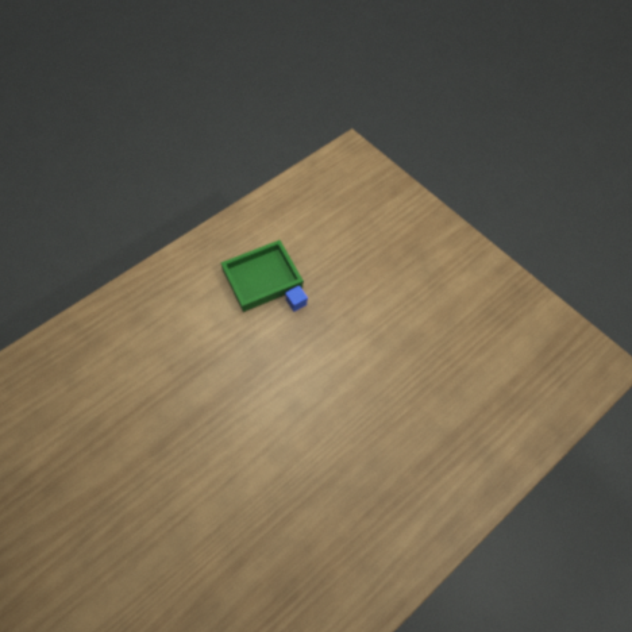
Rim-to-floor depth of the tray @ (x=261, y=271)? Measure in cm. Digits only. 2
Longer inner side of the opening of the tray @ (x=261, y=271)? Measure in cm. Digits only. 11
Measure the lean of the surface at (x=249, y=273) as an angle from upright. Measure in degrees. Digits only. 90
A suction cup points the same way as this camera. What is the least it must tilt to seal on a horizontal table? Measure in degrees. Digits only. 27
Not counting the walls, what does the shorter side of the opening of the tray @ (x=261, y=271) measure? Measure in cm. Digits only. 9
